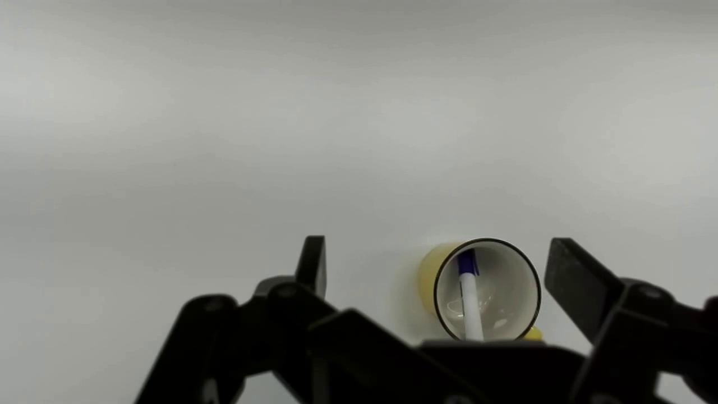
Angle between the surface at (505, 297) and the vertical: 14 deg
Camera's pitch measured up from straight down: 5 deg
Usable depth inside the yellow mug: 7.8 centimeters
